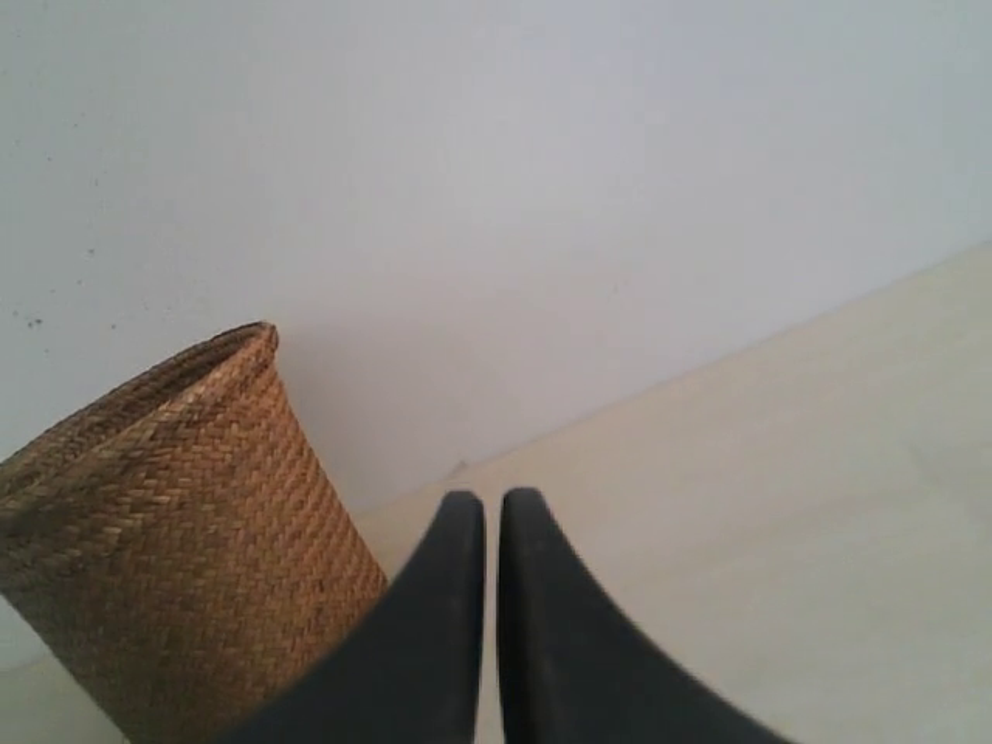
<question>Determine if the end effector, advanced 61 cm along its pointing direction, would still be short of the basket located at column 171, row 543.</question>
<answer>no</answer>
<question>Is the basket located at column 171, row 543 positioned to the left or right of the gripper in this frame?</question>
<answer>left</answer>
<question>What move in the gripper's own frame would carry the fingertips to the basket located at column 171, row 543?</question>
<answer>19.4 cm left, 21.1 cm down and 30.0 cm forward</answer>
